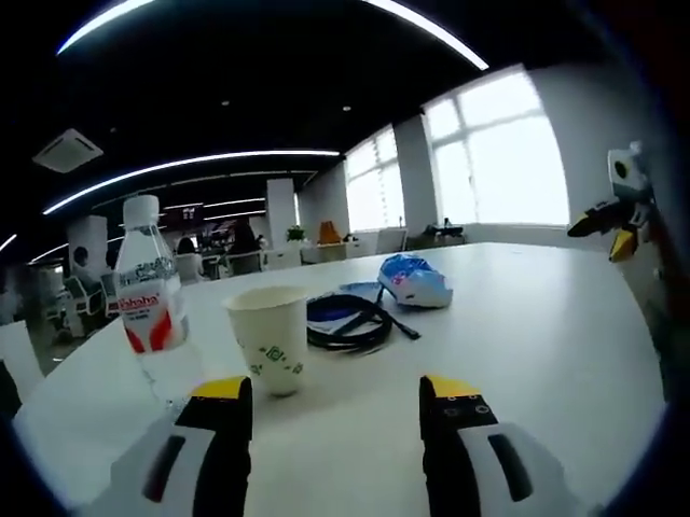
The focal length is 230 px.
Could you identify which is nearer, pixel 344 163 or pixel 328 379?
pixel 328 379

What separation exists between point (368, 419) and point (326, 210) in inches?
221.86

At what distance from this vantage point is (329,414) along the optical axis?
15.1 cm

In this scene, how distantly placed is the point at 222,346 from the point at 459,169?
3097 millimetres

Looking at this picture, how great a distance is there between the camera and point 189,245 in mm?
2603

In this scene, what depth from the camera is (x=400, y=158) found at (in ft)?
10.649

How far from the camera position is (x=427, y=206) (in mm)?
2965

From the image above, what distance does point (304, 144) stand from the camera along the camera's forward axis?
4.259 metres

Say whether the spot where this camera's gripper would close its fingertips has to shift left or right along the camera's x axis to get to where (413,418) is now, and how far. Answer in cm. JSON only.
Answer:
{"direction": "right", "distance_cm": 5.4}

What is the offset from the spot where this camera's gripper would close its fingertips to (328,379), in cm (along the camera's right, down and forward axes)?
(-1.0, 4.8, 7.4)

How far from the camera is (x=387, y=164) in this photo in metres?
3.603

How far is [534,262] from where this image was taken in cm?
60.6

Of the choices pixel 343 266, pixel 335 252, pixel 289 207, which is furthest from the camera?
pixel 289 207

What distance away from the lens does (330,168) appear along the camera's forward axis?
5.158m

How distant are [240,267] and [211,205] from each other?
3.347 metres

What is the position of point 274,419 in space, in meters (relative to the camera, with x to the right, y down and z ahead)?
(-0.052, 0.112, 0.146)

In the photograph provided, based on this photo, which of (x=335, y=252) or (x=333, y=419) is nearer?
(x=333, y=419)

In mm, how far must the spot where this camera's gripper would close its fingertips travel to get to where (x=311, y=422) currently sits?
65

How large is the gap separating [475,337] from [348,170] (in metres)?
5.052

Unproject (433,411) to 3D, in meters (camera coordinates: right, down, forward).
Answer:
(0.036, 0.055, 0.074)

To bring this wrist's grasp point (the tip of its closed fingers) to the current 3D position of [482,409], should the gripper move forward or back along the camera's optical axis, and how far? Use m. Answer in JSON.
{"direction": "back", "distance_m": 0.058}

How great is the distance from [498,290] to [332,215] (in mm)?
5128

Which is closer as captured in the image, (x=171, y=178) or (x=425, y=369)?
(x=425, y=369)

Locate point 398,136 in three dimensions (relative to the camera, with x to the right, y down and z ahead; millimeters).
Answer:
(920, -2247, 3176)

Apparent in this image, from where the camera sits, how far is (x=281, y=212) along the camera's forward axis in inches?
208.81

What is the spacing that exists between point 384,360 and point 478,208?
2.770m

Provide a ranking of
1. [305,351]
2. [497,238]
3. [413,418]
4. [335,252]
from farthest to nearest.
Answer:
[335,252], [497,238], [305,351], [413,418]
